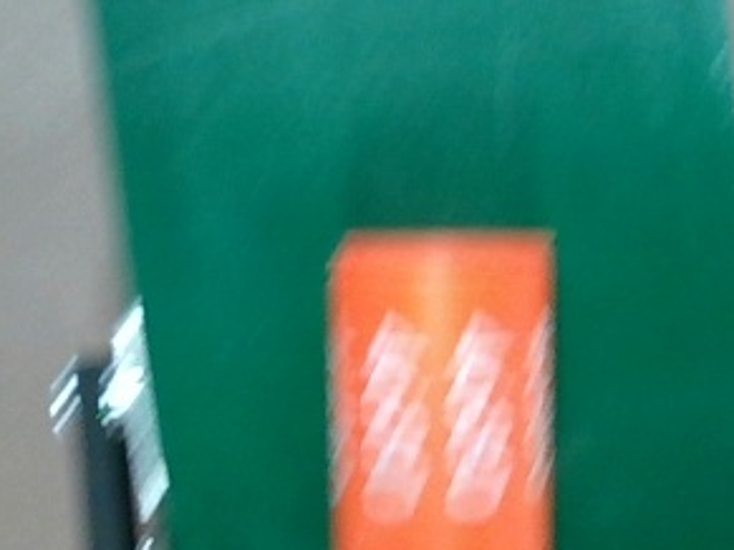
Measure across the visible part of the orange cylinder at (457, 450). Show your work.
Real size ≈ 4.8 cm
Opposite edges: (334, 450), (553, 450)
Apparent size = 553 − 334 = 219 px
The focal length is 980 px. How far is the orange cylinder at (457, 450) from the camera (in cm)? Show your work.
Depth = focal length × real size / apparent size = 980 × 4.8 / 219 = 21.5 cm
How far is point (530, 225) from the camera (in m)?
0.228
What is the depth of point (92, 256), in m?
0.289
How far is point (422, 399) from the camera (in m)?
0.197
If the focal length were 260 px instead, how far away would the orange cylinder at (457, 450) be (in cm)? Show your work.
Depth = focal length × real size / apparent size = 260 × 4.8 / 219 = 5.7 cm
